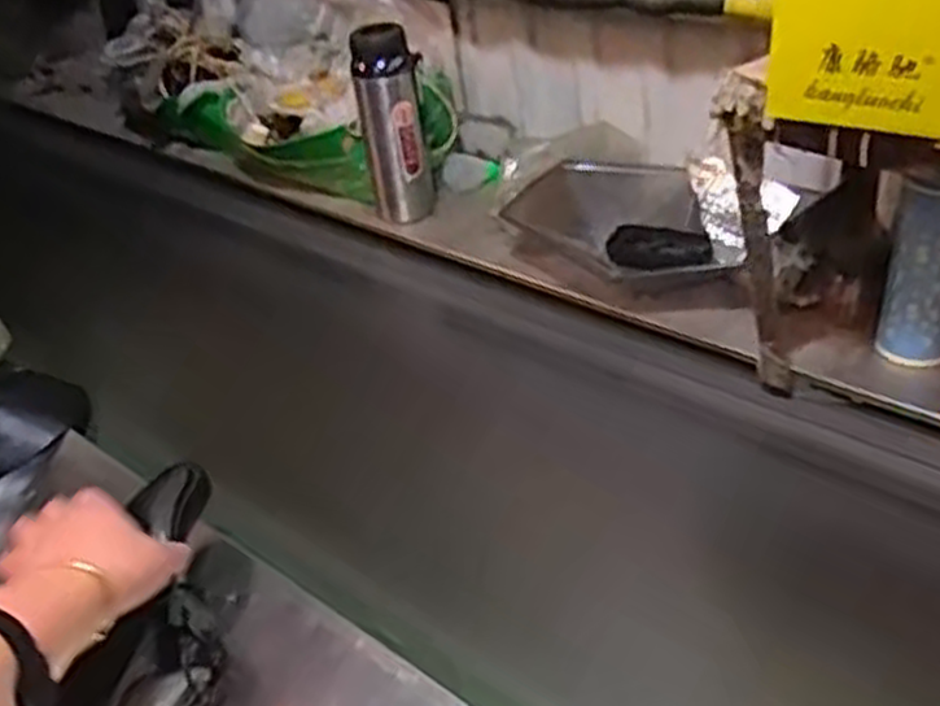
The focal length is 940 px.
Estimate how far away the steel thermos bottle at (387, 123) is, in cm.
117.6
